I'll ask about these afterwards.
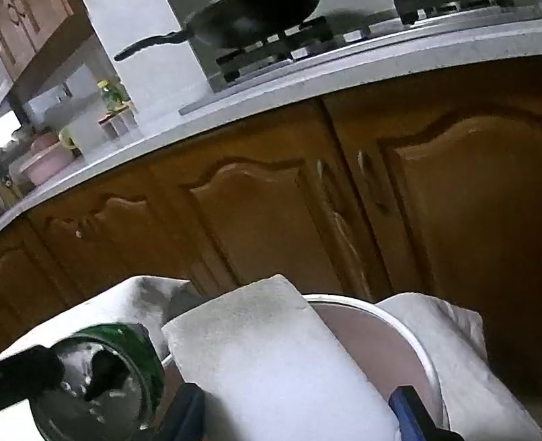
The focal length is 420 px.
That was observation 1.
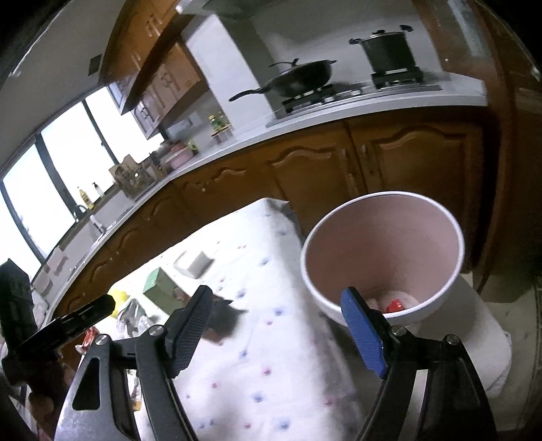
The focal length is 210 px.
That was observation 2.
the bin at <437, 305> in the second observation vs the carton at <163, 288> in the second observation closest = bin
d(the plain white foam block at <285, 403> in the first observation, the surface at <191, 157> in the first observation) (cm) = 74
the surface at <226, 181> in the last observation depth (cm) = 110
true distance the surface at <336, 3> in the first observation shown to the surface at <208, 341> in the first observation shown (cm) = 111
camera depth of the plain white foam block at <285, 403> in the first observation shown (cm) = 11
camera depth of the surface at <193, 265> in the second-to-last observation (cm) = 102
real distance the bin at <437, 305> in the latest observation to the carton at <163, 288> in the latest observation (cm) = 34
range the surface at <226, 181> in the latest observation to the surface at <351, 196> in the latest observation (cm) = 68
